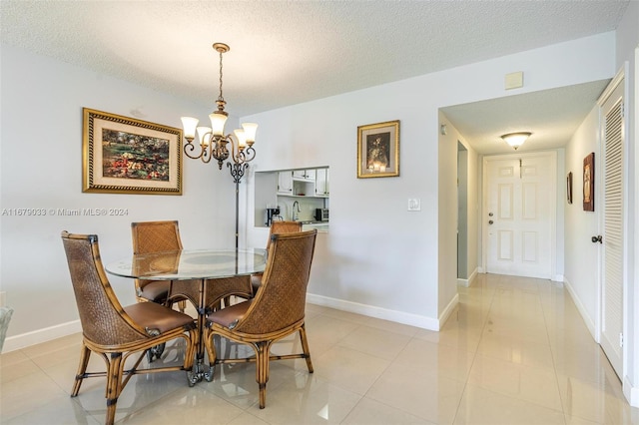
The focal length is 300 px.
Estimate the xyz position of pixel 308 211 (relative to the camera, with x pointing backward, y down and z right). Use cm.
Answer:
(-563, -3, -22)

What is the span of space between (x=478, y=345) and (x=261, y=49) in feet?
9.83

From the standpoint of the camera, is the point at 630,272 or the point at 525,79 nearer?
the point at 630,272

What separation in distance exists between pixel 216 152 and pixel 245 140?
0.87ft

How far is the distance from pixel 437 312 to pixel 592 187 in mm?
1755

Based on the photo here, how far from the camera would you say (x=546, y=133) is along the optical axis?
3664mm

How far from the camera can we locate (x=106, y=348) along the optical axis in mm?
1592

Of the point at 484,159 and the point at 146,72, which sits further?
the point at 484,159

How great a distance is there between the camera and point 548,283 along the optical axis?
14.7 ft

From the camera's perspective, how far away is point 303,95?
11.1 ft

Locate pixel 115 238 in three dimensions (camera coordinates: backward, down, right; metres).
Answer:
(-3.01, 0.27, -2.05)

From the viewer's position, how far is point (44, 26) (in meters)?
2.14

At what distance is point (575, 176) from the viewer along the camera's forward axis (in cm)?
356

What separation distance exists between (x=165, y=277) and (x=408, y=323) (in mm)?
2254

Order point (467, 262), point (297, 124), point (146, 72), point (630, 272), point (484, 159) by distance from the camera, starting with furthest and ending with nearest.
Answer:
point (484, 159)
point (467, 262)
point (297, 124)
point (146, 72)
point (630, 272)

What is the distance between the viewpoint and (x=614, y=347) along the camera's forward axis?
6.98 ft

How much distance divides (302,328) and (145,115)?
280 cm

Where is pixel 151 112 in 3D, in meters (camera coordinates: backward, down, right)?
(-3.27, -1.09, -1.83)

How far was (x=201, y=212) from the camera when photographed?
3.79 m

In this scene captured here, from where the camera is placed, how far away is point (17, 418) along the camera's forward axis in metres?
1.59

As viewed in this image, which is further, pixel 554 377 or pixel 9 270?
pixel 9 270

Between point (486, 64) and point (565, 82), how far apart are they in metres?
0.59

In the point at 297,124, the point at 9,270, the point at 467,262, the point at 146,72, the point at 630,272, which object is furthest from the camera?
the point at 467,262
